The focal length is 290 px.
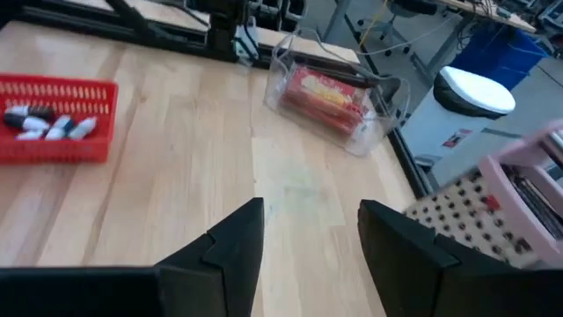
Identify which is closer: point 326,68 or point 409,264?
point 409,264

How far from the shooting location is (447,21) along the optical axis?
9.555ft

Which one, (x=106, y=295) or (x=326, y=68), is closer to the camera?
(x=106, y=295)

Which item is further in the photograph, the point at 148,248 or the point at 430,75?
the point at 430,75

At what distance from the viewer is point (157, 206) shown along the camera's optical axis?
14.36 inches

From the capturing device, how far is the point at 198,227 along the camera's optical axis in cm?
36.4

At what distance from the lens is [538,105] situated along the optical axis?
10.667 feet

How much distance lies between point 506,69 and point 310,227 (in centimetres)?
298.4

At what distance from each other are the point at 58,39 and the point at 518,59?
3170 millimetres

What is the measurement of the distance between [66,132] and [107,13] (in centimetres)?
30.7

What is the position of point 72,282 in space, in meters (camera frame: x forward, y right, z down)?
(0.035, -0.026, 0.015)

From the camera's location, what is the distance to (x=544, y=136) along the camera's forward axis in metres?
0.259

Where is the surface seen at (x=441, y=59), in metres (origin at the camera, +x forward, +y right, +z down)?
(2.687, 1.501, -0.957)

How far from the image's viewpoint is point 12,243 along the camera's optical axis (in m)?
0.294

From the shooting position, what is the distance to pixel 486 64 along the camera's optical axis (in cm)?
251.4

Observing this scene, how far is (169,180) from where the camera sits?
39.4 centimetres

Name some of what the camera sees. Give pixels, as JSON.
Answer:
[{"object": "clear container", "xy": [339, 91]}]

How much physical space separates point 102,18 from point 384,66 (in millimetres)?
2607
